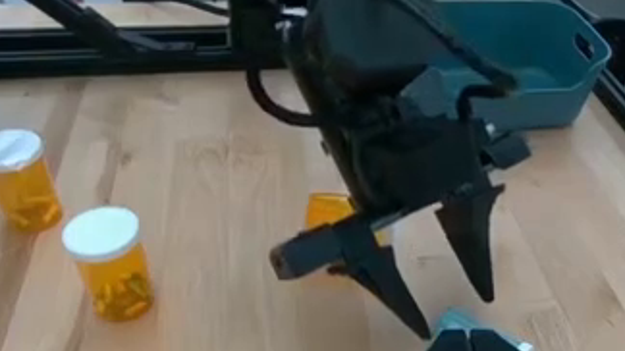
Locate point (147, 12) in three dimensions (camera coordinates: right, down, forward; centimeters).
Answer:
(-18.6, -18.6, 78.4)

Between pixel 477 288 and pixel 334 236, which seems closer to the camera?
pixel 334 236

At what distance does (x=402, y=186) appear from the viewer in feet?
1.179

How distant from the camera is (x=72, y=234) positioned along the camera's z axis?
1.327ft

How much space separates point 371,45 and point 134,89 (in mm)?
414

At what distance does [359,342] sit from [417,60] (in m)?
0.191

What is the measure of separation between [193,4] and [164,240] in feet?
1.308

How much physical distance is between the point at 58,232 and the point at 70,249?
0.114 metres

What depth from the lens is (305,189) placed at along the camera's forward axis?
0.536 metres

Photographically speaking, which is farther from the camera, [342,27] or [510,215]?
[510,215]

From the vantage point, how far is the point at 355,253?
0.362 meters

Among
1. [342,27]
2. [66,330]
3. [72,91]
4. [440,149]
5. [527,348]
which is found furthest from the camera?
[72,91]

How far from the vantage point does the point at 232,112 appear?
2.085ft

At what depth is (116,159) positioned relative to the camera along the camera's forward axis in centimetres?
57.8

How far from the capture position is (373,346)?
403 millimetres

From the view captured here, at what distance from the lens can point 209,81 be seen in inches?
26.92

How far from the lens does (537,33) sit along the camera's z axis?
2.195ft

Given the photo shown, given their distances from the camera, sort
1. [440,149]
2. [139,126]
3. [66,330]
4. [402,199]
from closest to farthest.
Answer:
[440,149]
[402,199]
[66,330]
[139,126]

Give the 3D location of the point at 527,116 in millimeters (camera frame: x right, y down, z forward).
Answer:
(209, -57, 591)

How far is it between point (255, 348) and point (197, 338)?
0.039 m

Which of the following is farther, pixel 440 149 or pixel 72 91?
pixel 72 91

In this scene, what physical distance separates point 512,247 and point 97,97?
431mm

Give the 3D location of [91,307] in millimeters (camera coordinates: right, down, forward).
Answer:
(-147, 90, 439)
